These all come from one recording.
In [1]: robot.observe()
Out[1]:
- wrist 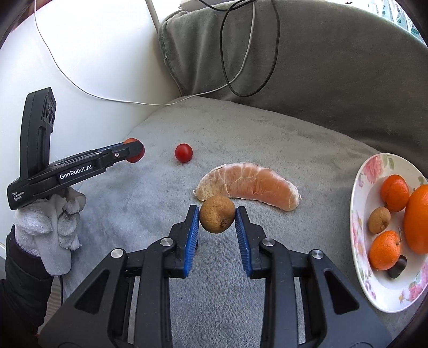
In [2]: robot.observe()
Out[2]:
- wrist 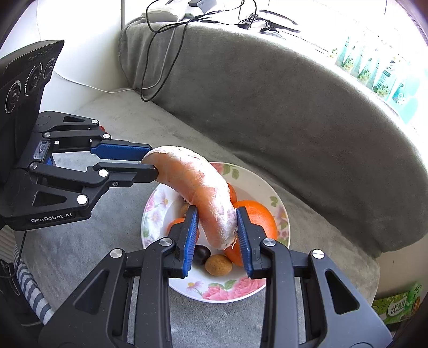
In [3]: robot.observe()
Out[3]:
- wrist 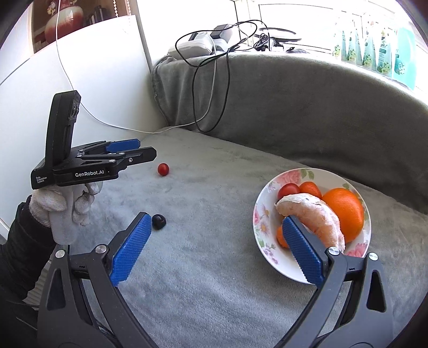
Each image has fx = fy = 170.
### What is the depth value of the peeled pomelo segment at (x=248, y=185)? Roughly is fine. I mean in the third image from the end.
Depth: 17 centimetres.

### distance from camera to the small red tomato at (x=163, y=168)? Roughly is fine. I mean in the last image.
It's about 32 centimetres away.

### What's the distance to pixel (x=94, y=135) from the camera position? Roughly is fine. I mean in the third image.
Around 34 centimetres.

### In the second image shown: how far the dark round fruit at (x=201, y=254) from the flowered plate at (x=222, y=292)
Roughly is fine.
It's about 5 centimetres.

